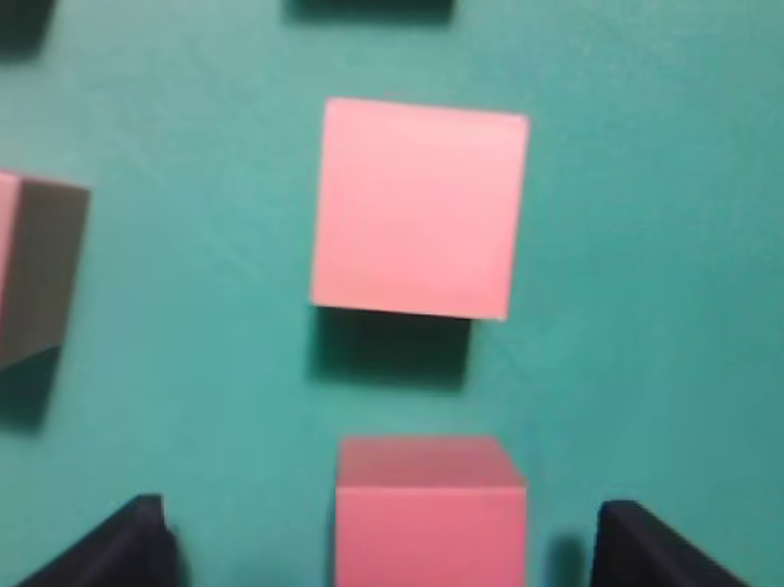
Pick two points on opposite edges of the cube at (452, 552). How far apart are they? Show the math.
Actual span ≈ 2.9 cm
Opposite edges: (336, 552), (525, 552)
Apparent span = 525 − 336 = 189 px
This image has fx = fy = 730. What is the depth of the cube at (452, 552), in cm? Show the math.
Depth = focal length × actual span ÷ apparent span = 730 × 2.9 ÷ 189 = 11.2 cm
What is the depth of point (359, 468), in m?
0.120
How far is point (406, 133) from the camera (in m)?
0.107
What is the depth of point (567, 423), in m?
0.146
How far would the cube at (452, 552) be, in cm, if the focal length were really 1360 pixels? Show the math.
Depth = focal length × actual span ÷ apparent span = 1360 × 2.9 ÷ 189 = 20.9 cm
